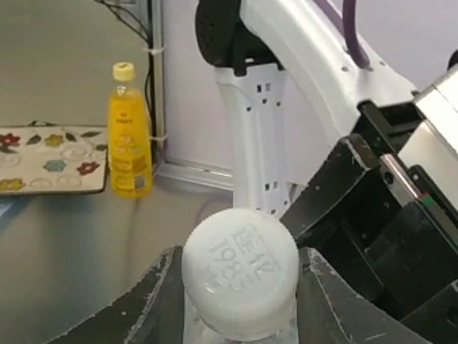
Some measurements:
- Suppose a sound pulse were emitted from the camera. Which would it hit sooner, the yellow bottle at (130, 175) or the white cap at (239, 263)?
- the white cap
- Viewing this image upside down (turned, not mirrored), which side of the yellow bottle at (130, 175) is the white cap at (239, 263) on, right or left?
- left
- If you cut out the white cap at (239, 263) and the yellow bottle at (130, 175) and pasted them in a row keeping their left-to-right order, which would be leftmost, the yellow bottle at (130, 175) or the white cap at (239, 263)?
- the yellow bottle
